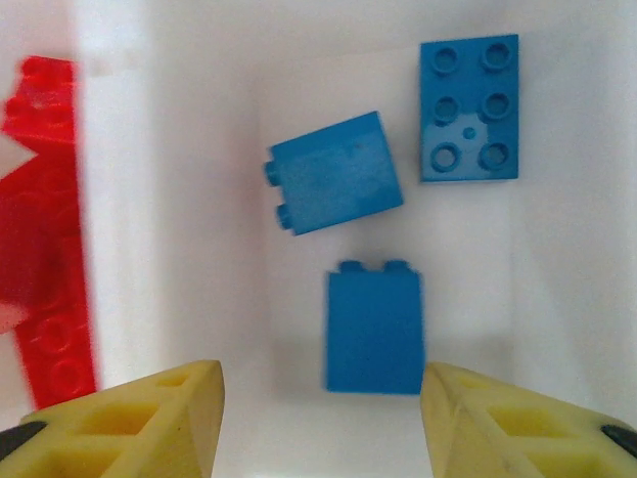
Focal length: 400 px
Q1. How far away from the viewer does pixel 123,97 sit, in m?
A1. ~0.097 metres

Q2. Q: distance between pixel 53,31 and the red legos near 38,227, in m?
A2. ~0.062 metres

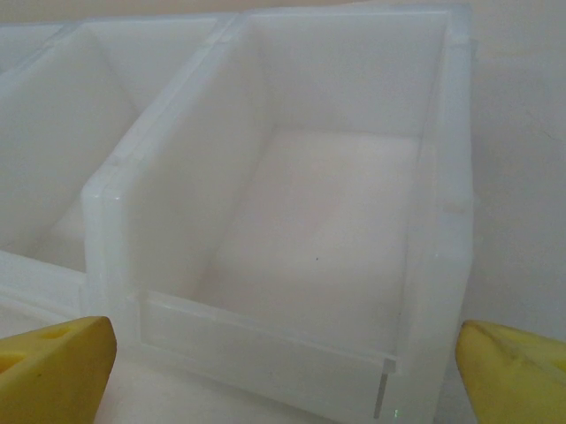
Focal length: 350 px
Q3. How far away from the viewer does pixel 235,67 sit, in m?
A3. ~0.181 metres

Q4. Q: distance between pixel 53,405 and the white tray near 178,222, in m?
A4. ~0.089 metres

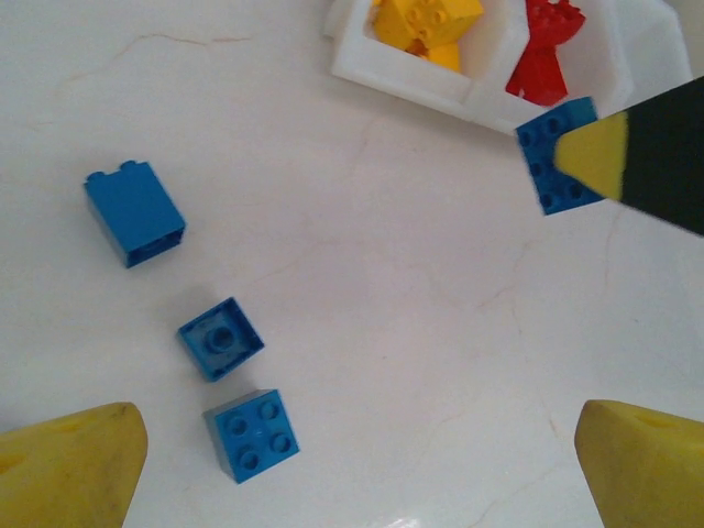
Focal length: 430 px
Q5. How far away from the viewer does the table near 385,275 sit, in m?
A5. ~0.297 metres

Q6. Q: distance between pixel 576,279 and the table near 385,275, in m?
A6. ~0.200 metres

